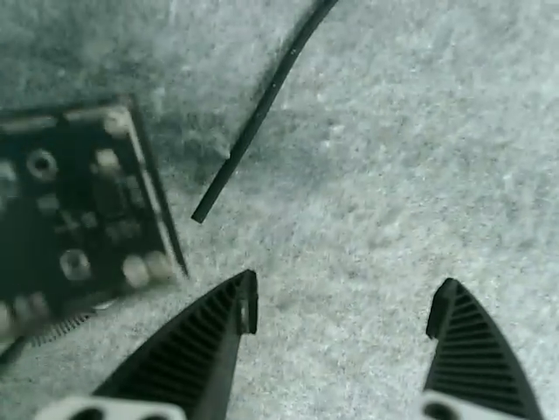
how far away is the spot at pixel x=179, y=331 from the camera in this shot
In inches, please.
Approximately 3.8 in.

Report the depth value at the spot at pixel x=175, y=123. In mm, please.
The depth is 178 mm.

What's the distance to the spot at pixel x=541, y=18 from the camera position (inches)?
Around 7.2 in.

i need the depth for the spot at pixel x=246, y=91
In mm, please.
Depth: 178 mm.

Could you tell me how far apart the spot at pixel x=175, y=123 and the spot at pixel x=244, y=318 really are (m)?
They're about 0.102 m apart.

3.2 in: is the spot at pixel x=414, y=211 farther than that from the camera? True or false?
True

